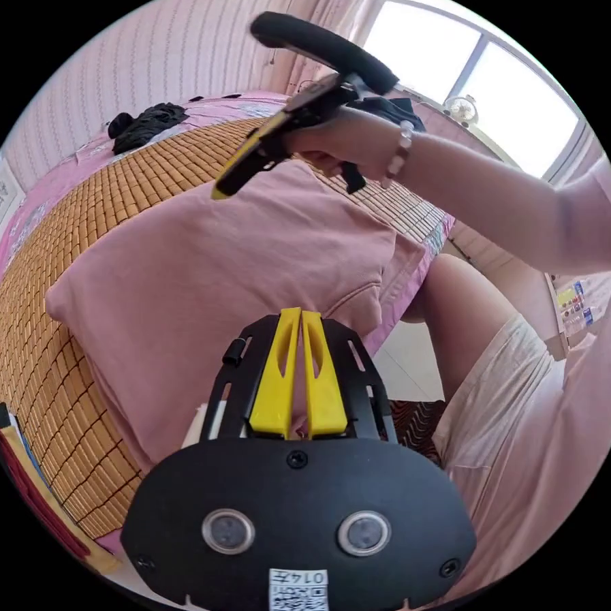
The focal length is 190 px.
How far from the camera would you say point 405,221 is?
0.42 m

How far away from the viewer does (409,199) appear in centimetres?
48.9

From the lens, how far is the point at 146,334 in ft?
0.59

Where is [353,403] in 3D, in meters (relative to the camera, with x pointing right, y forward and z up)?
(0.019, 0.067, -0.038)

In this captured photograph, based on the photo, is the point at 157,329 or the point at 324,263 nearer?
the point at 157,329

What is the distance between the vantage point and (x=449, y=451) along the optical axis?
0.630ft

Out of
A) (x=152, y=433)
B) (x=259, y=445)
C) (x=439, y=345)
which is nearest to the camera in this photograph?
(x=259, y=445)

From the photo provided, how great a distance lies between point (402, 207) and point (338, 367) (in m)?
0.54

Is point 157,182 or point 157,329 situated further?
point 157,182

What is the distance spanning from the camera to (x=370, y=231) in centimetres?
32.2

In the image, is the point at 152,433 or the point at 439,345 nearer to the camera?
the point at 152,433

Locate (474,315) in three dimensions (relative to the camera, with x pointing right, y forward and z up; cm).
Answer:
(30.4, 26.5, -1.7)

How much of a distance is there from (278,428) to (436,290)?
435 millimetres

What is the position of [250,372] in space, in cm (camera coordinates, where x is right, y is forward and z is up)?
(-2.4, 7.7, -2.8)

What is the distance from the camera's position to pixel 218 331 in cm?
20.5

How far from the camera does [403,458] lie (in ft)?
0.14

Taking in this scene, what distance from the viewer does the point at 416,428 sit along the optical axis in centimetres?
28.3

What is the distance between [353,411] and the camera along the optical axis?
64 mm

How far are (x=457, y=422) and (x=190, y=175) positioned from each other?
71.6cm

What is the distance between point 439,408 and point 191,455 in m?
0.40

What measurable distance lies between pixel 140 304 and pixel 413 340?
121.8 cm

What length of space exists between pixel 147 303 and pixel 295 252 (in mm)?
212

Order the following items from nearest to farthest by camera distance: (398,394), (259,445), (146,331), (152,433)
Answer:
(259,445) < (152,433) < (146,331) < (398,394)
